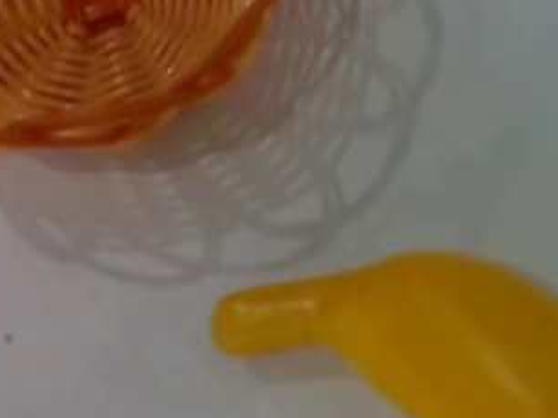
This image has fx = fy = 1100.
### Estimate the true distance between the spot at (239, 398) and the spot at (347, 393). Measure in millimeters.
23 mm

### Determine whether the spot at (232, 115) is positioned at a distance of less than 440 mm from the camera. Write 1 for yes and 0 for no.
1

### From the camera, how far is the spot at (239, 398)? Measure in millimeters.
238 mm

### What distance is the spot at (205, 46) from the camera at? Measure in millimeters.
263 mm

